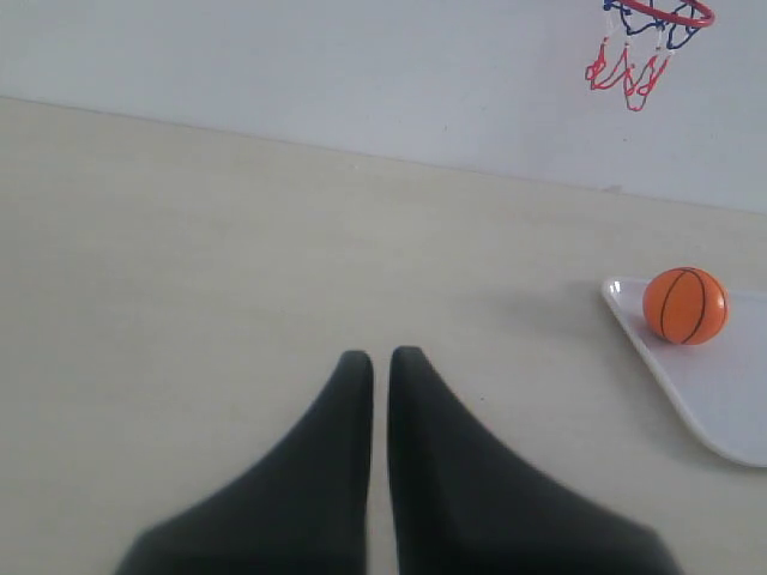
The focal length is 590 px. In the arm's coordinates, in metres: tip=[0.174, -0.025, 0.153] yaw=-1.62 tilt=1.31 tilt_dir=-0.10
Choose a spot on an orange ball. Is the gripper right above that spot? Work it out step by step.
Orange ball: pixel (684, 306)
Where the gripper would land: below the image
Gap right in the image ≈ 0.261 m
Gap up in the image ≈ 0.267 m
Image right, in the arm's axes = (cos(yaw), sin(yaw)) = (cos(-1.62), sin(-1.62)) = (-0.049, -0.999)
Image up, in the arm's axes = (-sin(yaw), cos(yaw)) = (0.999, -0.049)
Move = gap right × image right + gap up × image up = 0.261 × (-0.049, -0.999) + 0.267 × (0.999, -0.049) = (0.254, -0.274) m
Target = tip + move = (0.174, -0.025) + (0.254, -0.274) = (0.428, -0.299) m
Length of the move = √(0.254² + (-0.274)²) = 0.374 m
Lined up (within 0.02 m)? 0.374 ≥ 0.02, so no
